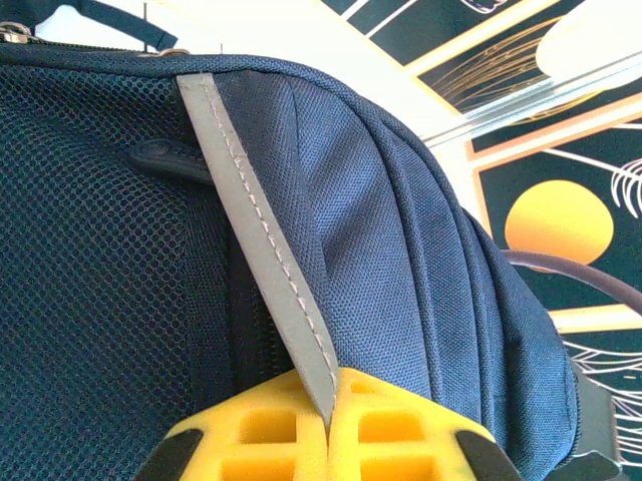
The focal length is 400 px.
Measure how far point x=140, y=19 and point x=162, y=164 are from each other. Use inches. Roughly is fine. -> Around 16 inches, point to point.
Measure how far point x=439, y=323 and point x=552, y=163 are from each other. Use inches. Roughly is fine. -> Around 31 inches, point to point.
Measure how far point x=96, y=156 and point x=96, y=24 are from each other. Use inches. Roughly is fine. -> Around 15 inches, point to point.
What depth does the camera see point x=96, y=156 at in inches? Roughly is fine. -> The camera is 4 inches from point x=96, y=156.
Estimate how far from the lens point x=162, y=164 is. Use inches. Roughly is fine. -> 4 inches.
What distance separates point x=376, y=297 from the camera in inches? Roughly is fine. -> Maybe 4 inches.
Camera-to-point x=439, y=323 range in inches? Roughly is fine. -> 5 inches, roughly.
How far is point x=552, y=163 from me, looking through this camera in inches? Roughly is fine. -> Around 30 inches.
